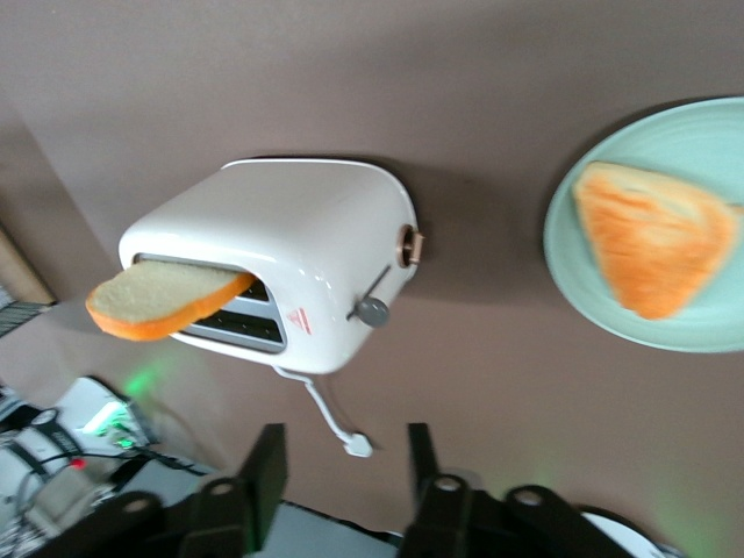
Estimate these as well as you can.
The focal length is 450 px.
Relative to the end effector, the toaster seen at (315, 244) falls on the left.
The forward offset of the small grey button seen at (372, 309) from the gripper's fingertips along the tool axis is 16.9 centimetres.
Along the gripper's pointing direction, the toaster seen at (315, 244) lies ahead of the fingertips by 16.5 centimetres.
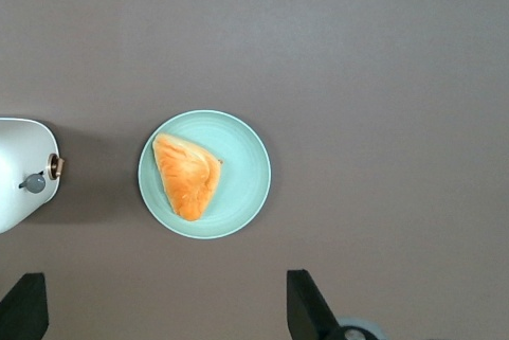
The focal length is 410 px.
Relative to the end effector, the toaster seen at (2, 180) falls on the left.
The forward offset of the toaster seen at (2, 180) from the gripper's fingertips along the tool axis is 31.3 centimetres.
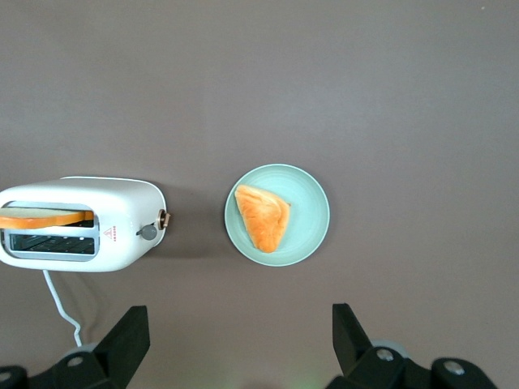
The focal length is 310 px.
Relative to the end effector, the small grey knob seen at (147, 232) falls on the left.
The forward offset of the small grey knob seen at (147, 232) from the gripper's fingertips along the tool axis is 32.7 centimetres.
